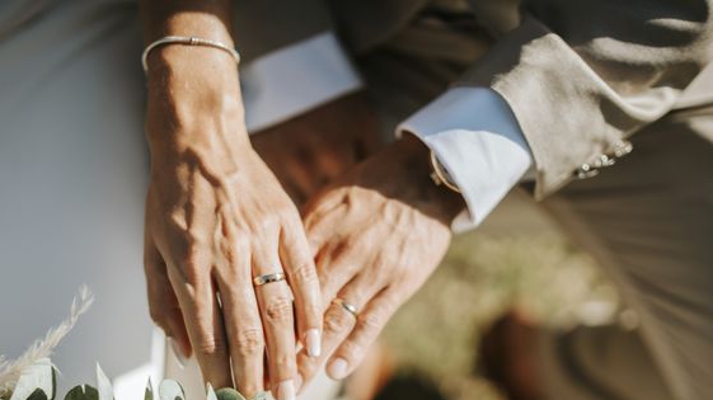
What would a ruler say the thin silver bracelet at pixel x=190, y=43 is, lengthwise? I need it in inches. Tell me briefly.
About 2.3 inches, I think.

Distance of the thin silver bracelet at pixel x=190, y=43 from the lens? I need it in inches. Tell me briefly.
Around 32.3 inches.

